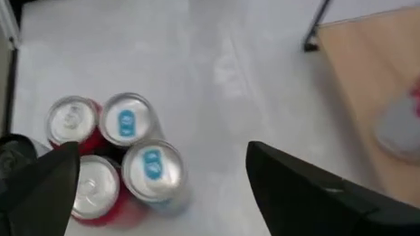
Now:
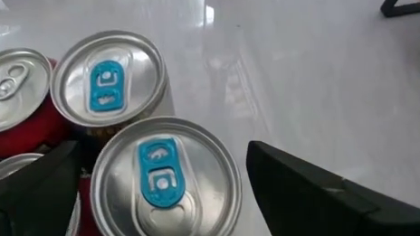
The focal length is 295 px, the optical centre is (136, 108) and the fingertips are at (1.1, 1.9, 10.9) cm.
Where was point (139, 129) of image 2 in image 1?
[143, 145]
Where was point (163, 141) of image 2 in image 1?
[154, 150]
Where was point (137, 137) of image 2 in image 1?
[142, 149]
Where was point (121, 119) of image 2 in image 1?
[134, 140]
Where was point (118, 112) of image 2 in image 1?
[133, 137]
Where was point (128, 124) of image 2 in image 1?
[138, 142]
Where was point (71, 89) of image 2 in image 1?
[108, 123]
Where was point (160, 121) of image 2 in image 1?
[152, 141]
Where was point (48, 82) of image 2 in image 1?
[95, 119]
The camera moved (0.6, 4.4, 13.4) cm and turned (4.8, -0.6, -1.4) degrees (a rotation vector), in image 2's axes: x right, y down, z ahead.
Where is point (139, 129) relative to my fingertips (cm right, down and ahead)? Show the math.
In image 1: (143, 145)
Lens distortion: small
Corrected for the turn = (143, 145) rotated by (-4.8, 0.6, 1.4) degrees = (145, 171)
Shift in y = 171 - 129 = 42 px
Pixels from centre = 171 - 108 = 63 px
Depth = (focal length * move down - pixels from centre * move ahead) / shift = (295 * 4.4 - 63 * 13.4) / 42 = (1298 - 844.2) / 42 = 453.8 / 42 = 10.8 cm
Right of the camera = (x - centre x) * depth / focal length = (139 - 136) * 10.8 / 295 = 0.1 cm
Down from the camera = (y - centre y) * depth / focal length = (129 - 108) * 10.8 / 295 = 0.8 cm
Offset = (right, down, depth) - fingertips = (0.1, 0.8, 10.8) - (1.1, 1.9, 10.9) = (-1.0, -1.1, -0.1) cm
If I closed now, would that point be between the fingertips? maybe
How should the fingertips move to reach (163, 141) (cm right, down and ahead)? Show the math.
In image 1: (154, 150)
Lens distortion: small
Corrected for the turn = (154, 150) rotated by (-4.8, 0.6, 1.4) degrees = (156, 176)
Shift in y = 176 - 141 = 35 px
Pixels from centre = 176 - 108 = 68 px
Depth = (focal length * move down - pixels from centre * move ahead) / shift = (295 * 4.4 - 68 * 13.4) / 35 = (1298 - 911.2) / 35 = 386.8 / 35 = 11.1 cm
Right of the camera = (x - centre x) * depth / focal length = (163 - 136) * 11.1 / 295 = 1.0 cm
Down from the camera = (y - centre y) * depth / focal length = (141 - 108) * 11.1 / 295 = 1.2 cm
Offset = (right, down, depth) - fingertips = (1.0, 1.2, 11.1) - (1.1, 1.9, 10.9) = (-0.1, -0.7, 0.2) cm
If I closed now, would that point be between the fingertips? yes
